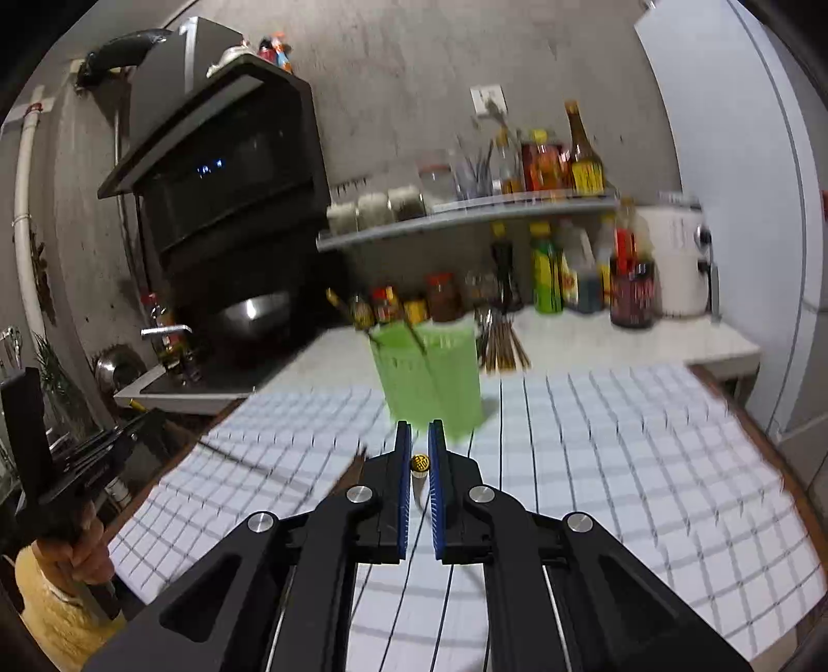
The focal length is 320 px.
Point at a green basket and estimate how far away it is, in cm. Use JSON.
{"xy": [438, 386], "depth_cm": 38.9}
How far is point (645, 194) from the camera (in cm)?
66.2
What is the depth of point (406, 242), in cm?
87.8
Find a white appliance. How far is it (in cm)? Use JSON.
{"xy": [682, 288], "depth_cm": 55.8}
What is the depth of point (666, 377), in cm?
41.6
